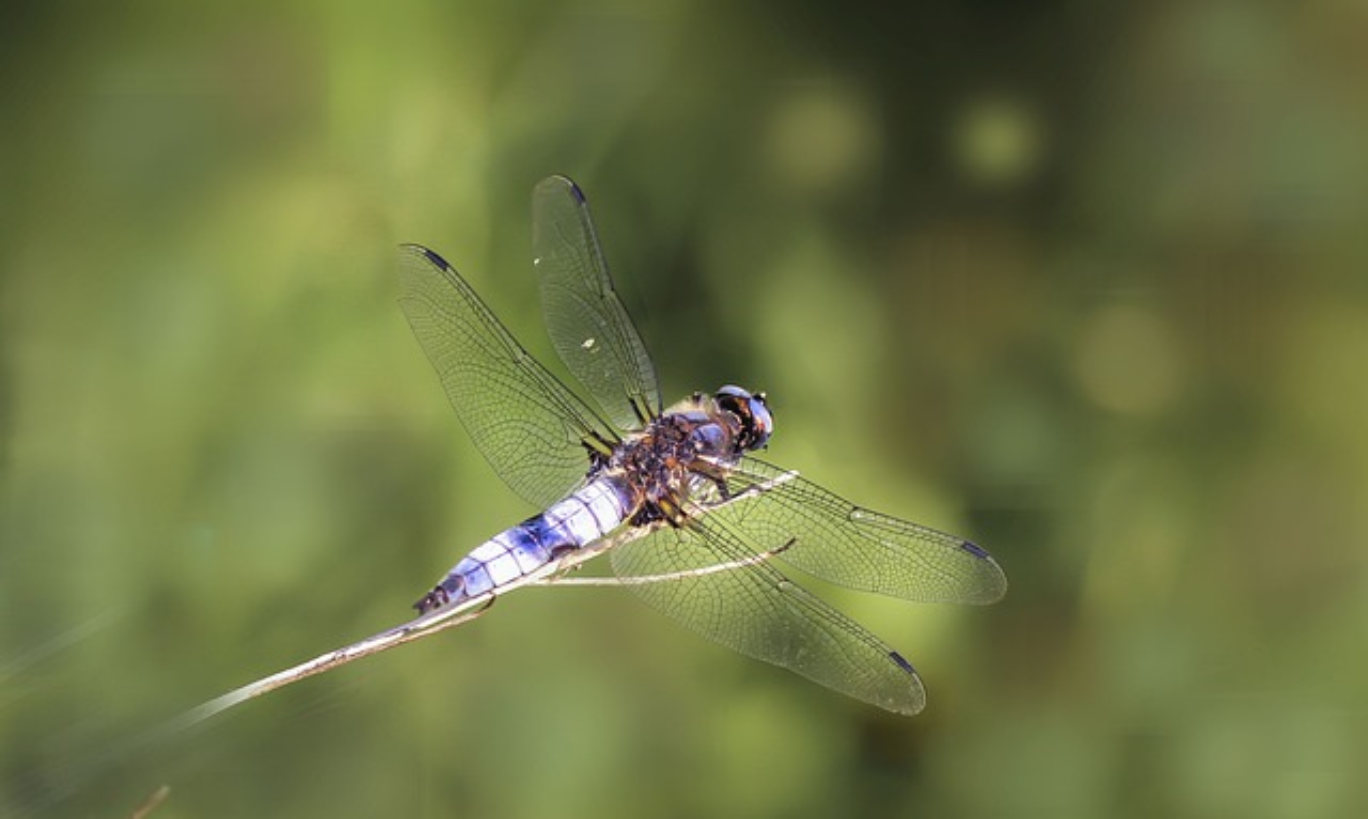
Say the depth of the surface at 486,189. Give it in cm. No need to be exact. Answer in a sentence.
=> In camera coordinates, the surface at 486,189 has a depth of 22 cm.
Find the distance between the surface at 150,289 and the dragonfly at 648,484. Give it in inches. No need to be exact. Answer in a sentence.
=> Measured point to point, the surface at 150,289 and the dragonfly at 648,484 are 3 in apart.
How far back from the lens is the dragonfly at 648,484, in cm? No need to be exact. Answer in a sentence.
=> From the viewpoint of this photo, the dragonfly at 648,484 is 17 cm away.
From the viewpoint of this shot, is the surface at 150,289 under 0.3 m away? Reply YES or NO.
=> YES.
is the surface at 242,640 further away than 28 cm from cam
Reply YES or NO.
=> NO.
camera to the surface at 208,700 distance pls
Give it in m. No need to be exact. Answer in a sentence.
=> The estimated depth of the surface at 208,700 from the camera is 0.19 m.
